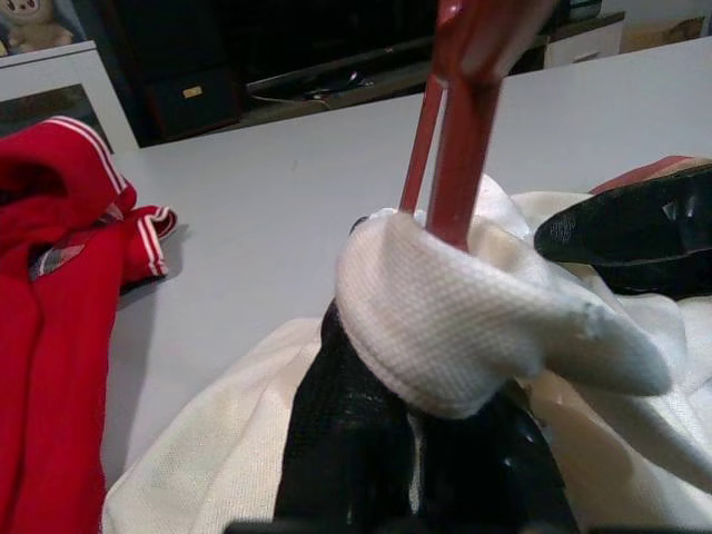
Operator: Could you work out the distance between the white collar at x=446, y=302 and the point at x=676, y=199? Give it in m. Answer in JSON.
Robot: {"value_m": 0.109}
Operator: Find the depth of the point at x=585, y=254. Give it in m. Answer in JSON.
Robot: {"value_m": 0.135}
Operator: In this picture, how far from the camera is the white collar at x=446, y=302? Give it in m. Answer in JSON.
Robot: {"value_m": 0.054}
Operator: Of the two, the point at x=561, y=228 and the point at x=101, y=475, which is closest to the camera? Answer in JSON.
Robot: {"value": "point at x=561, y=228"}
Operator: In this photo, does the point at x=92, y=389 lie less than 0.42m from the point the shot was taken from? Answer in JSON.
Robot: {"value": true}
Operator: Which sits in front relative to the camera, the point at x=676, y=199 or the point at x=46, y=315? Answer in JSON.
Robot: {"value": "point at x=676, y=199"}
